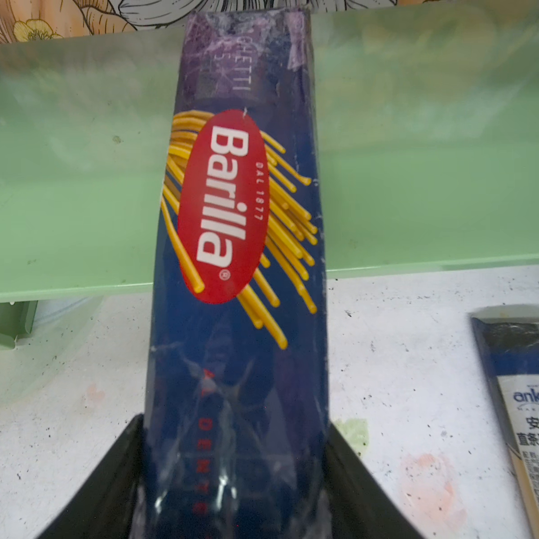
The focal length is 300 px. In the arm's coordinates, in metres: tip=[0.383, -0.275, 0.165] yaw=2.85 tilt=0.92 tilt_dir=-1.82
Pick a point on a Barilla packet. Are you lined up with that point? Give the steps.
Barilla packet: pixel (227, 277)
Where the gripper would land if lowered straight down: (233, 432)
Error right in the picture ≈ 0.000 m
Error up in the picture ≈ 0.038 m
Picture right, in the arm's axes = (cos(yaw), sin(yaw)) = (cos(2.85), sin(2.85)) = (-0.958, 0.287)
Picture up, in the arm's axes = (-sin(yaw), cos(yaw)) = (-0.287, -0.958)
Move = error right × picture right + error up × picture up = 0.000 × (-0.958, 0.287) + 0.038 × (-0.287, -0.958) = (-0.011, -0.036) m
New position = tip + move = (0.383, -0.275) + (-0.011, -0.036) = (0.372, -0.311) m
Length of the move = √((-0.011)² + (-0.036)²) = 0.038 m
Lined up (within 0.02 m)? 0.038 ≥ 0.02, so no
